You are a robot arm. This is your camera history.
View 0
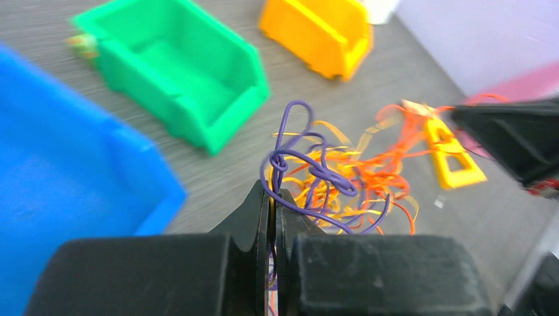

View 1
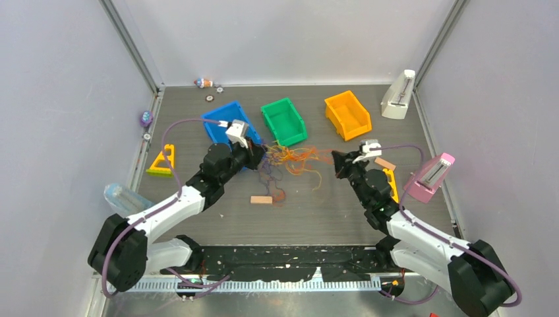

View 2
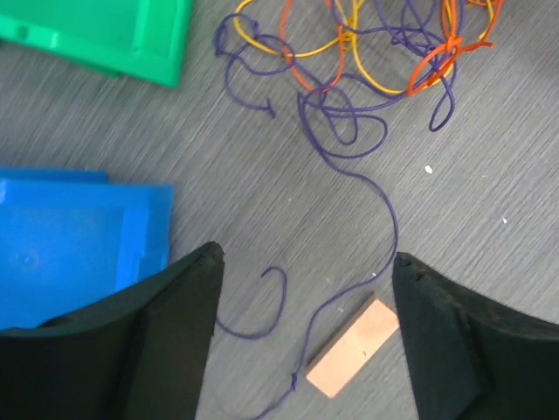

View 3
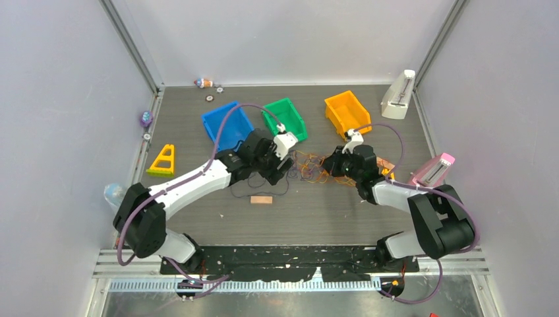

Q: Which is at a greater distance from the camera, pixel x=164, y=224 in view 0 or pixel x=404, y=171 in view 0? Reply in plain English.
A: The more distant is pixel x=404, y=171 in view 0.
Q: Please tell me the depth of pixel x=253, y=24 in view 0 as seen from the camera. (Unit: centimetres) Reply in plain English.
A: Looks like 47.6 cm.
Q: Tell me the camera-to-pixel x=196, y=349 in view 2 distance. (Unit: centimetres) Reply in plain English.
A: 11.3 cm, roughly.
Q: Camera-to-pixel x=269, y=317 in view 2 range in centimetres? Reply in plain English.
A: About 27.3 cm.
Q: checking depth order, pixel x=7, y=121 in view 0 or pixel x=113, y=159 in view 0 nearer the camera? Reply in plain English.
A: The closer one is pixel x=113, y=159 in view 0.
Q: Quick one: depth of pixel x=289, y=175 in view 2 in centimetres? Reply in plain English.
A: Pixel x=289, y=175 in view 2 sits about 26.1 cm away.
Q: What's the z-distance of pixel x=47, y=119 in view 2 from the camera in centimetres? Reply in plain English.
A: The depth is 28.5 cm.
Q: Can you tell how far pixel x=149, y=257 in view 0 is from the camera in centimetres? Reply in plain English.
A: Close to 3.3 cm.
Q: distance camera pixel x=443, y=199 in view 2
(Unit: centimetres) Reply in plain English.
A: Around 24.6 cm.
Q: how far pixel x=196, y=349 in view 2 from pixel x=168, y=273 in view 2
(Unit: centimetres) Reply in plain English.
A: 2.4 cm or so.
